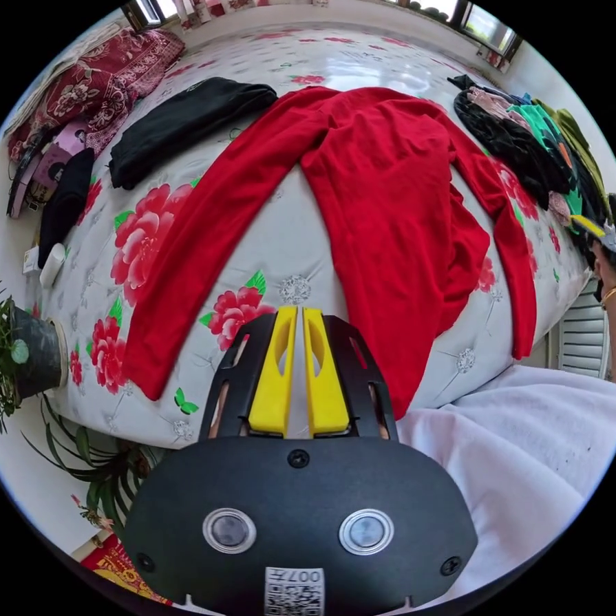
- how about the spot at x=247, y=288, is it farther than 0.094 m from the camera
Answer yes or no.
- Yes
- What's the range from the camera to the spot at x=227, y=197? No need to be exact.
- 0.21 m
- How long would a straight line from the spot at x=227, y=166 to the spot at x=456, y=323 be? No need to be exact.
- 0.37 m
